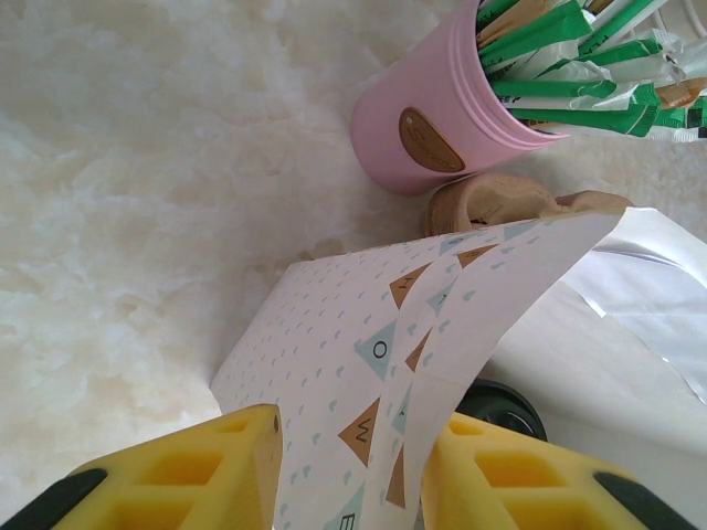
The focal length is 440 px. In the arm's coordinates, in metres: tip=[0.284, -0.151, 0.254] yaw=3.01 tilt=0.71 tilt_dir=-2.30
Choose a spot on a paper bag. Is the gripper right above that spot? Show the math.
Paper bag: pixel (367, 345)
Where the gripper would land: (202, 349)
Offset right in the image ≈ 0.021 m
Offset up in the image ≈ 0.015 m
Image right, in the arm's axes = (cos(yaw), sin(yaw)) = (cos(3.01), sin(3.01)) = (-0.991, 0.131)
Image up, in the arm's axes = (-sin(yaw), cos(yaw)) = (-0.131, -0.991)
Move = offset right × image right + offset up × image up = 0.021 × (-0.991, 0.131) + 0.015 × (-0.131, -0.991) = (-0.023, -0.012) m
Target = tip + move = (0.284, -0.151) + (-0.023, -0.012) = (0.261, -0.163) m
Length of the move = √((-0.023)² + (-0.012)²) = 0.026 m
Lined up (within 0.02 m)? 0.026 ≥ 0.02, so no
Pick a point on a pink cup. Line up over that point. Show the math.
Pink cup: pixel (431, 126)
Where the gripper would land: (202, 349)
Offset right in the image ≈ 0.123 m
Offset up in the image ≈ 0.147 m
Image right, in the arm's axes = (cos(yaw), sin(yaw)) = (cos(3.01), sin(3.01)) = (-0.991, 0.131)
Image up, in the arm's axes = (-sin(yaw), cos(yaw)) = (-0.131, -0.991)
Move = offset right × image right + offset up × image up = 0.123 × (-0.991, 0.131) + 0.147 × (-0.131, -0.991) = (-0.141, -0.130) m
Target = tip + move = (0.284, -0.151) + (-0.141, -0.130) = (0.143, -0.281) m
Length of the move = √((-0.141)² + (-0.130)²) = 0.192 m
Lined up before the move (within 0.02 m)? 0.192 ≥ 0.02, so no
